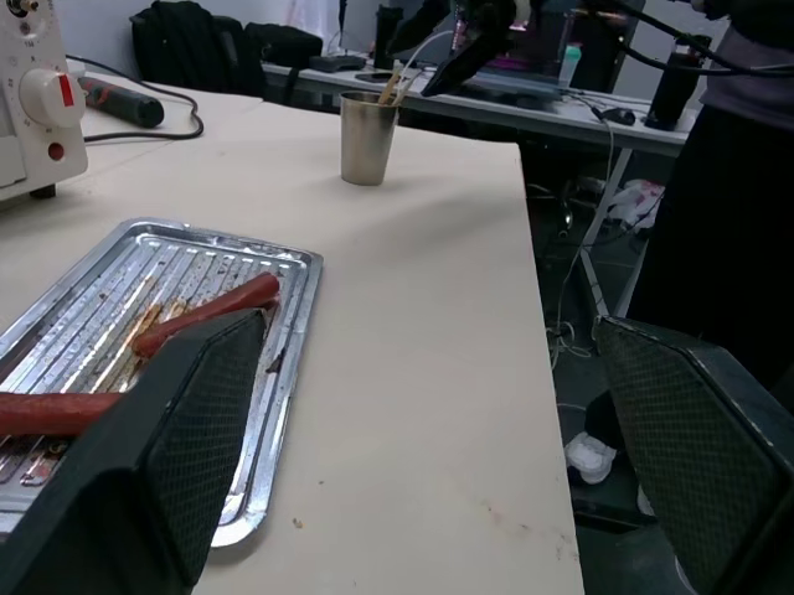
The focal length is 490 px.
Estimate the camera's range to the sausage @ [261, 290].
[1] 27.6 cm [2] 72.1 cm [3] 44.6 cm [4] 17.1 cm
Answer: [1] 27.6 cm
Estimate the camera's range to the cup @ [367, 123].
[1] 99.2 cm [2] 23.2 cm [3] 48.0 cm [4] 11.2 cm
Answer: [3] 48.0 cm
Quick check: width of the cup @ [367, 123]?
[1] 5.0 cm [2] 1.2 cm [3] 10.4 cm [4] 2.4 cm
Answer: [1] 5.0 cm
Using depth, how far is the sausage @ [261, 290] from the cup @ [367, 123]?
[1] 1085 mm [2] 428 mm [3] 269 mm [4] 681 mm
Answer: [3] 269 mm
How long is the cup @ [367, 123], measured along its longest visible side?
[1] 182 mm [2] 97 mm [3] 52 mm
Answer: [2] 97 mm
